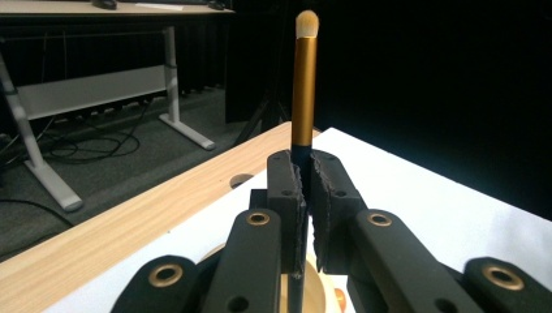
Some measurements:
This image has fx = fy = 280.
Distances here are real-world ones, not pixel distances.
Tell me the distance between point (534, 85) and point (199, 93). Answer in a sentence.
The estimated distance from point (199, 93) to point (534, 85) is 220.4 centimeters.
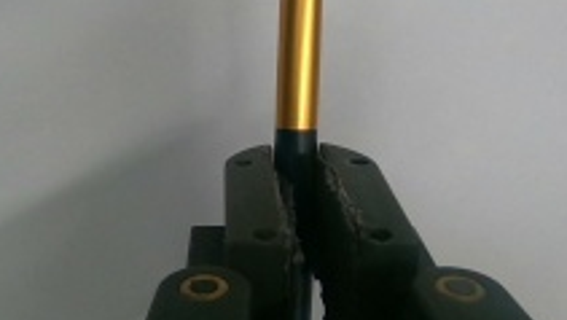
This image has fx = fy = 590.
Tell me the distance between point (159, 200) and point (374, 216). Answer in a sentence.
The estimated distance from point (374, 216) to point (159, 200) is 7.0 centimeters.
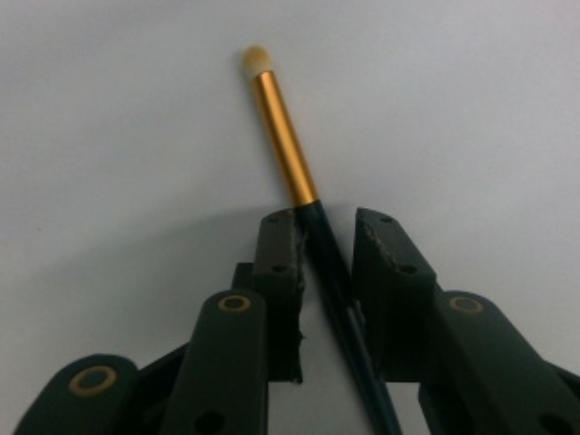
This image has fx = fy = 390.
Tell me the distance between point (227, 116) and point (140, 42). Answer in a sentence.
The estimated distance from point (140, 42) to point (227, 116) is 3.2 centimeters.
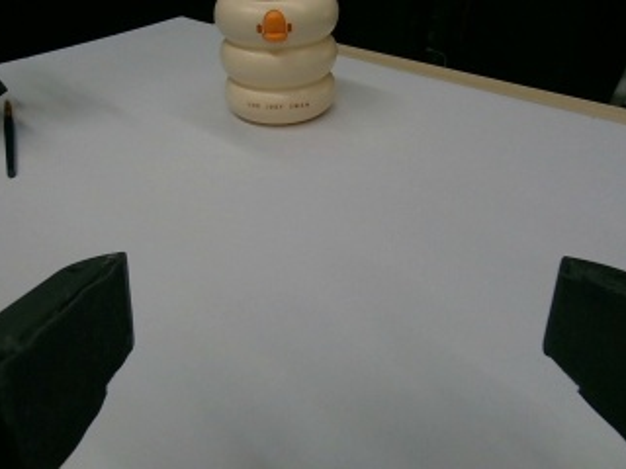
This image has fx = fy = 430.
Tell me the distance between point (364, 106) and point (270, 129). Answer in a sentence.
The estimated distance from point (270, 129) to point (364, 106) is 9.5 centimeters.
